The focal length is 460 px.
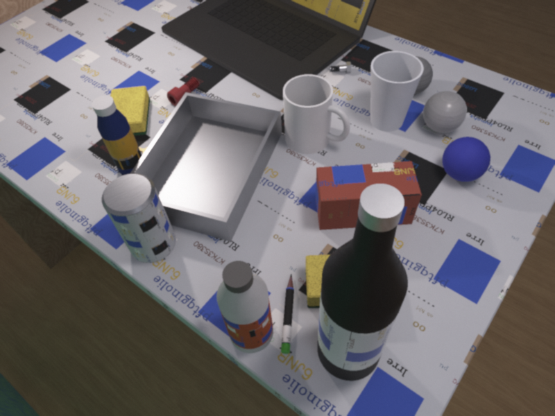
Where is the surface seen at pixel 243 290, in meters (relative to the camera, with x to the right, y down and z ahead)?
(-0.034, 0.081, 0.456)

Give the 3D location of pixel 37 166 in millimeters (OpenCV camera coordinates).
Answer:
(-397, -68, 766)

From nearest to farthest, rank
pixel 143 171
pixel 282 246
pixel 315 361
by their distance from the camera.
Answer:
pixel 315 361
pixel 282 246
pixel 143 171

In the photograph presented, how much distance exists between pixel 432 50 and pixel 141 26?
1.992 feet

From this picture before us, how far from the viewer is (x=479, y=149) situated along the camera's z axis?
657 millimetres

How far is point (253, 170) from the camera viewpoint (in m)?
0.682

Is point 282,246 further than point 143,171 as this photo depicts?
No

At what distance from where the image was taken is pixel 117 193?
1.855 ft

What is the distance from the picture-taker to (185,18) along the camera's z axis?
984 millimetres

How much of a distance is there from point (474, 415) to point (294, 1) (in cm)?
110.4

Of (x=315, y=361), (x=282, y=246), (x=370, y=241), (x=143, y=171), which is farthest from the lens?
(x=143, y=171)

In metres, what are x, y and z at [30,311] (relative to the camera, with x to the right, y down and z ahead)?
(-0.761, 0.319, 1.421)

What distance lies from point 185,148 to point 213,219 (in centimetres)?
19.6

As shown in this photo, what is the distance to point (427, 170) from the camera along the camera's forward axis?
0.722m

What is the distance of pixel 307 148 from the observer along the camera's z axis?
2.439 ft

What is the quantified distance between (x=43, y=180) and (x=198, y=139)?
25.7 centimetres

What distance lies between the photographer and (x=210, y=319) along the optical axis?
1.945 feet

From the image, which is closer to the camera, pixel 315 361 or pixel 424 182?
pixel 315 361

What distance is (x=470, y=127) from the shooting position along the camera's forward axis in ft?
2.532

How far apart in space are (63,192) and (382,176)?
0.493 meters

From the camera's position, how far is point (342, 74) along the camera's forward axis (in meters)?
0.869

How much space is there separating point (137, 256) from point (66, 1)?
758mm
